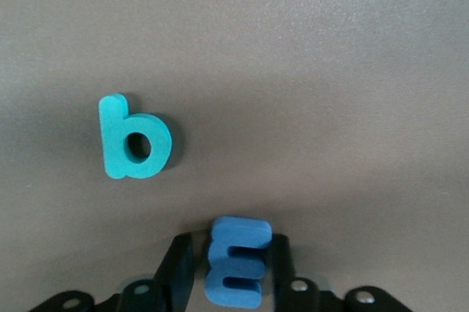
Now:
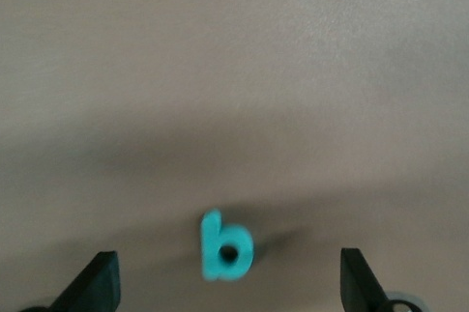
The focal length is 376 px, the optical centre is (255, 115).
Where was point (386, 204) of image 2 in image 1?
[340, 83]
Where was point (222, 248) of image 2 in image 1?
[130, 138]
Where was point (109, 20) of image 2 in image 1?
out of view
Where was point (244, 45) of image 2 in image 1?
out of view
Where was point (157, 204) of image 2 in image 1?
[45, 84]
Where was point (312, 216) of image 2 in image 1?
[246, 99]
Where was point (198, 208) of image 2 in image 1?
[99, 89]
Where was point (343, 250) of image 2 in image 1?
on the gripper
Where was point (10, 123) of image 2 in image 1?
out of view
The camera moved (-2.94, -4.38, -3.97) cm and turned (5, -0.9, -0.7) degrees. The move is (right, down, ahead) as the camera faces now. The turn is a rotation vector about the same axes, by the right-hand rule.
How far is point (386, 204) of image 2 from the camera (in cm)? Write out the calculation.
Match in image 1: (340, 83)
Lens distortion: small
With the camera's turn undone = (340, 83) rotated by (-5, 0.9, 0.7) degrees = (346, 117)
Disparity in y = 117 − 204 = -87 px
Pixels from centre = 117 − 115 = 2 px
Depth = (focal length × move down − pixels from centre × move ahead) / disparity = (376 × (-4.38) − 2 × (-3.97)) / (-87) = (-1646.88 − (-7.94)) / (-87) = -1638.94 / (-87) = 18.8 cm
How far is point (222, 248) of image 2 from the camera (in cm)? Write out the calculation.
Match in image 1: (130, 138)
Lens distortion: small
With the camera's turn undone = (130, 138) rotated by (-5, 0.9, 0.7) degrees = (135, 169)
Disparity in x = 135 − 222 = -87 px
Pixels from centre = 135 − 255 = -120 px
Depth = (focal length × move right − pixels from centre × move ahead) / disparity = (376 × (-2.94) − (-120) × (-3.97)) / (-87) = (-1105.44 − 476.4) / (-87) = -1581.84 / (-87) = 18.2 cm
